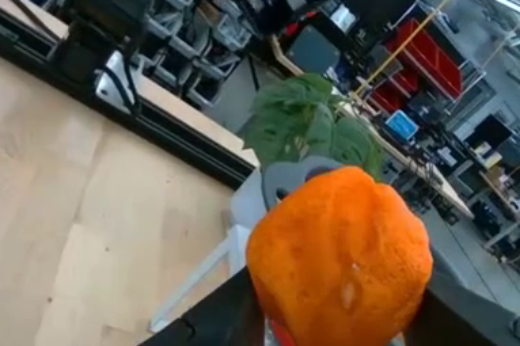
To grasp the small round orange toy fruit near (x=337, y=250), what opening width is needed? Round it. 4 cm
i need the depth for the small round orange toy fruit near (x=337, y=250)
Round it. 8 cm
